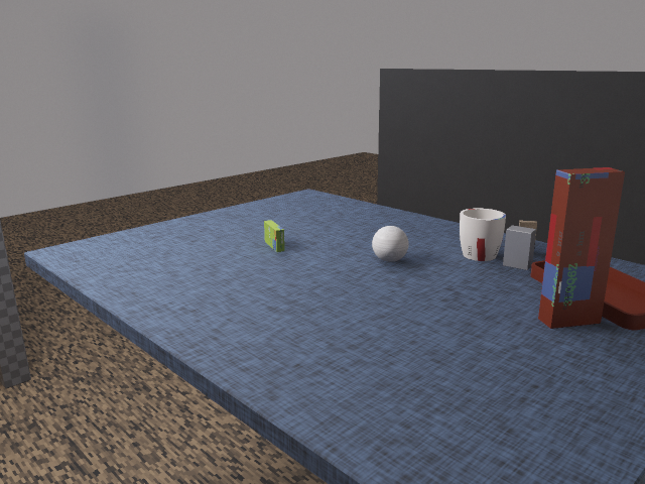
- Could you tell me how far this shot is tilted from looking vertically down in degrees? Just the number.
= 72
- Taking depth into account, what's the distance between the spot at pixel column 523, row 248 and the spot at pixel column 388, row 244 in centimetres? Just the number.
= 23.6
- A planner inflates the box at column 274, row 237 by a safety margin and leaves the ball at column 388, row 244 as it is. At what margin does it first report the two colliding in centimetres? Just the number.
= 17.5
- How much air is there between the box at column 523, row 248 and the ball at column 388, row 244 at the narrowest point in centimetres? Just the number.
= 17.0
